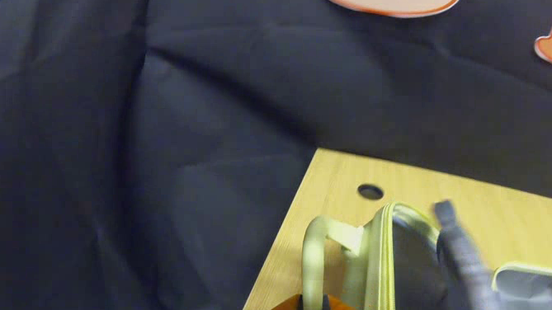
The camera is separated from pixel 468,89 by 46.7 centimeters.
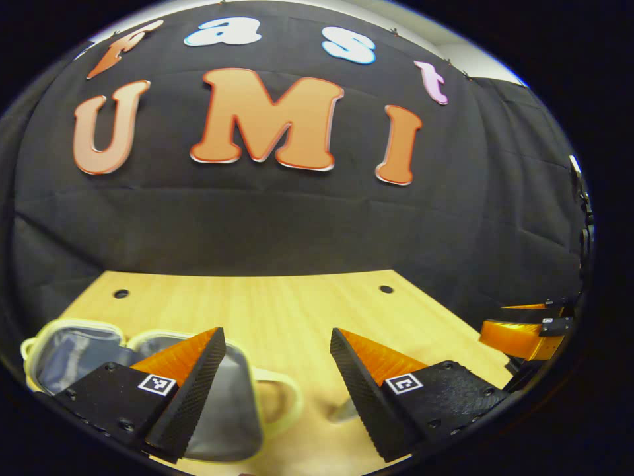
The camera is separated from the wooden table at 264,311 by 51.7 centimeters.
